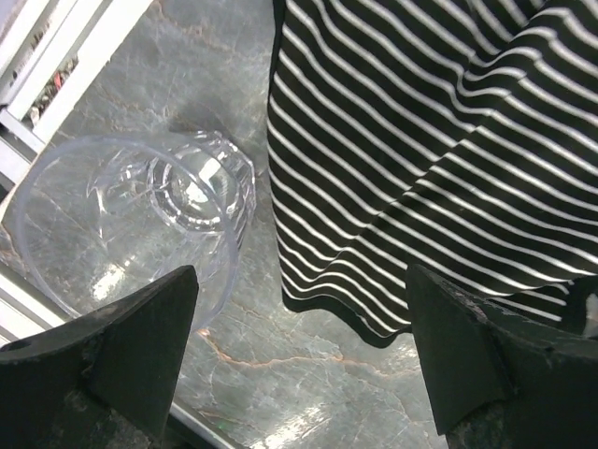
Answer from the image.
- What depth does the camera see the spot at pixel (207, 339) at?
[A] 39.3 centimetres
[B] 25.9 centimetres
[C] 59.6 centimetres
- [B] 25.9 centimetres
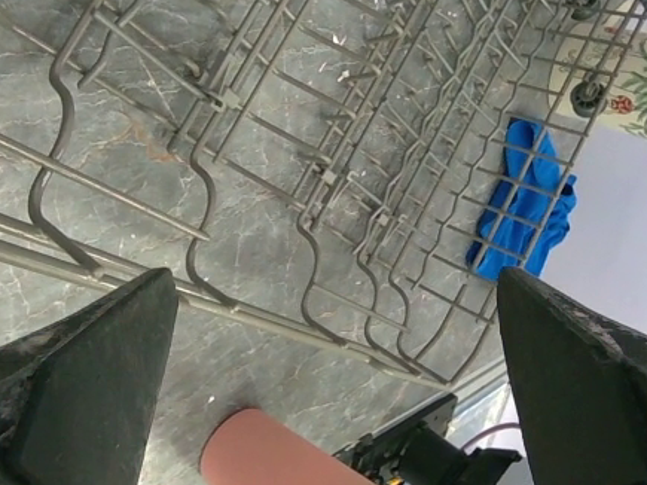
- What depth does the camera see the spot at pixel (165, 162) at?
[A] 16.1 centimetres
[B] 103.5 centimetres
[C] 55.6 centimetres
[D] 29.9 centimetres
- [D] 29.9 centimetres
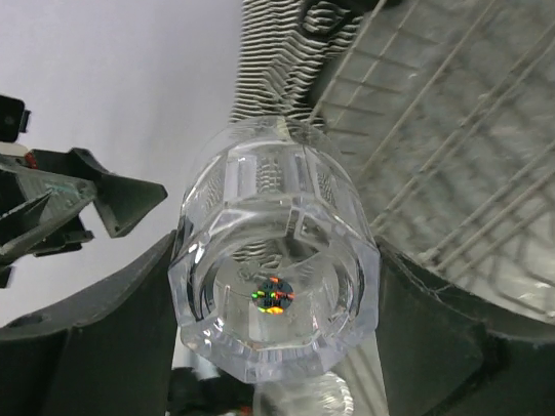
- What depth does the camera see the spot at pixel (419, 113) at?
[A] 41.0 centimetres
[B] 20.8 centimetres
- [A] 41.0 centimetres
